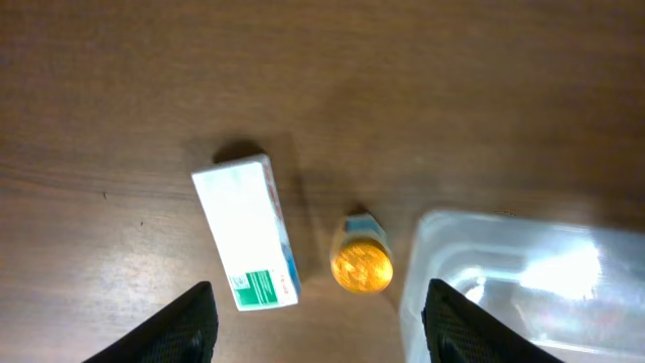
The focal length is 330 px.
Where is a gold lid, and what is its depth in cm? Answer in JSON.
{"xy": [361, 263], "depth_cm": 22.0}
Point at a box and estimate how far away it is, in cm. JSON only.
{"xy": [236, 185], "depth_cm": 23.6}
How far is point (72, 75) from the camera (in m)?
0.252
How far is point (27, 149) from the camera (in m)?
0.274
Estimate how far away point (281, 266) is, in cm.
25.4
